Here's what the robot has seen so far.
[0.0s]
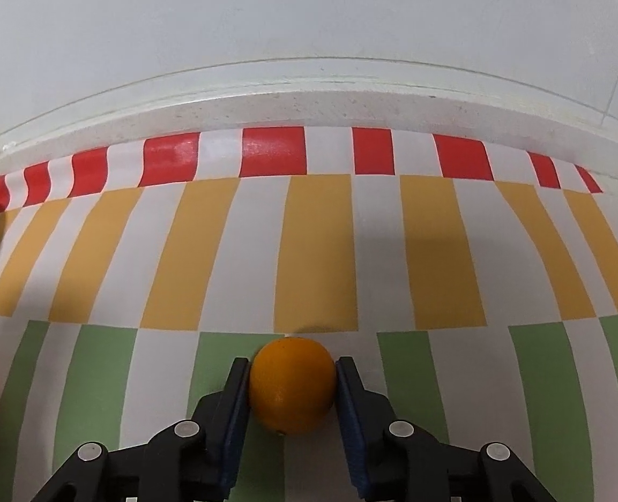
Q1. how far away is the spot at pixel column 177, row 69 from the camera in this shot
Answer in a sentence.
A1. Its depth is about 7.6in.

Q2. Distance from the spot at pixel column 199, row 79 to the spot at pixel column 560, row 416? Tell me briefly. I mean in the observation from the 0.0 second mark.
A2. approx 11.3in

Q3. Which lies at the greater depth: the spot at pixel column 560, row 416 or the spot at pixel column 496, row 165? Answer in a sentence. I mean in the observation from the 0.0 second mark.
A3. It's the spot at pixel column 496, row 165.

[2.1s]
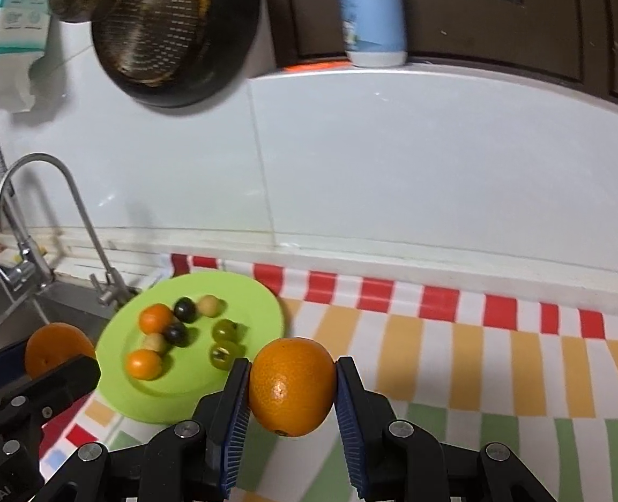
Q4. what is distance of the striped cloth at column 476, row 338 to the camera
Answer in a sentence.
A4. The camera is 12.1in from the striped cloth at column 476, row 338.

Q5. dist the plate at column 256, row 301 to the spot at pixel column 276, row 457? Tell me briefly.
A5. ~7.1in

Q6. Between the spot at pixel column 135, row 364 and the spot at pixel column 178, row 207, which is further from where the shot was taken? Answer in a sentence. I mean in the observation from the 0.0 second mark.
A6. The farther one is the spot at pixel column 178, row 207.

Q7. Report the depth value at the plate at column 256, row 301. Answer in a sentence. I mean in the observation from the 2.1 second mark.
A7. It's roughly 14.3in from the lens.

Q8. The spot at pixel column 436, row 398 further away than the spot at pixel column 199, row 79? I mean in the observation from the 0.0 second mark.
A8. no

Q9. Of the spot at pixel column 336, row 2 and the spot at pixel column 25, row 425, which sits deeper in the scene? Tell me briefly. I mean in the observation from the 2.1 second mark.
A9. Looks like the spot at pixel column 336, row 2.

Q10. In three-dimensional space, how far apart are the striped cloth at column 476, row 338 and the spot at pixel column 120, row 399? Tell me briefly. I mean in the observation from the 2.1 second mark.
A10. About 14.3in apart.

